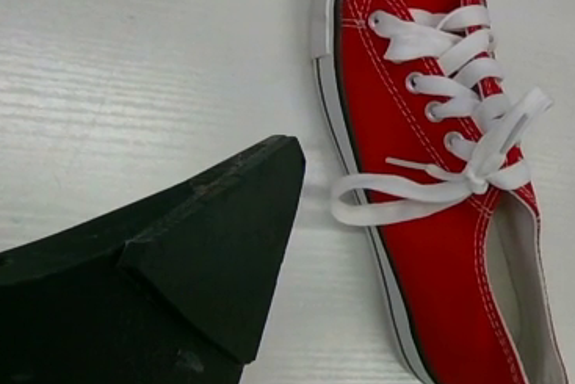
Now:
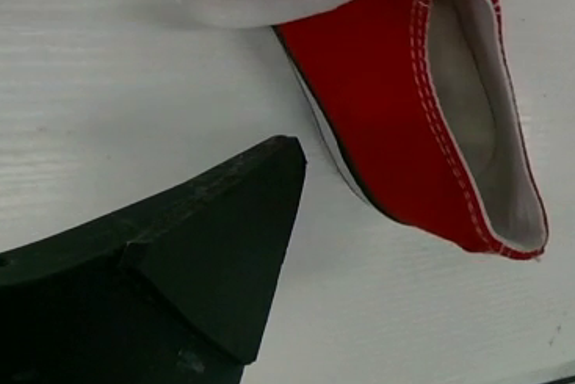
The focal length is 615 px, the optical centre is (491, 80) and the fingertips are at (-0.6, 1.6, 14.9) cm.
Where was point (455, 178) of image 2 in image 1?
[500, 347]
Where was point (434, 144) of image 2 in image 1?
[486, 320]
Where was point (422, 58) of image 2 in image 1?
[481, 255]
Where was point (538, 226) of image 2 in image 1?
out of view
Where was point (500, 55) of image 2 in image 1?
[537, 254]
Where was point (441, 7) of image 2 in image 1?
[496, 219]
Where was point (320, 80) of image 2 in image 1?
[406, 269]
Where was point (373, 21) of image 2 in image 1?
[451, 227]
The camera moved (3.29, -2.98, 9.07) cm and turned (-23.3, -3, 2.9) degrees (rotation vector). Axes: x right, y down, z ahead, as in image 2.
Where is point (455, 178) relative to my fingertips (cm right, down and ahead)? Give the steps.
Same point in image 1: (500, 347)
Lens distortion: small
Corrected for the turn = (500, 347) rotated by (23.3, 3, -2.9) degrees = (537, 81)
Disparity in y = 81 - 178 = -97 px
Pixels from centre = 81 - 80 = 1 px
Depth = (focal length × move down - pixels from centre × move ahead) / disparity = (615 × (-2.98) - 1 × 9.07) / (-97) = (-1832.7 - 9.07) / (-97) = -1841.77 / (-97) = 19.0 cm
Right of the camera = (x - centre x) × depth / focal length = (455 - 491) × 19.0 / 615 = -1.1 cm
Down from the camera = (y - centre y) × depth / focal length = (178 - 80) × 19.0 / 615 = 3.0 cm
From the fingertips = (right, down, depth) - fingertips = (-1.1, 3.0, 19.0) - (-0.6, 1.6, 14.9) = (-0.5, 1.4, 4.1) cm
Between the fingers? no
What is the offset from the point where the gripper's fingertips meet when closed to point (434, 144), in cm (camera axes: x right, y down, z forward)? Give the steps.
Same point in image 1: (486, 320)
Lens distortion: small
Corrected for the turn = (486, 320) rotated by (23.3, 3, -2.9) degrees = (523, 58)
Disparity in x = 523 - 434 = 89 px
Pixels from centre = 523 - 491 = 32 px
Depth = (focal length × move right - pixels from centre × move ahead) / disparity = (615 × 3.29 - 32 × 9.07) / 89 = (2023.35 - 290.24) / 89 = 1733.11 / 89 = 19.5 cm
Right of the camera = (x - centre x) × depth / focal length = (434 - 491) × 19.5 / 615 = -1.8 cm
Down from the camera = (y - centre y) × depth / focal length = (144 - 80) × 19.5 / 615 = 2.0 cm
From the fingertips = (right, down, depth) - fingertips = (-1.8, 2.0, 19.5) - (-0.6, 1.6, 14.9) = (-1.2, 0.4, 4.6) cm
Between the fingers? no
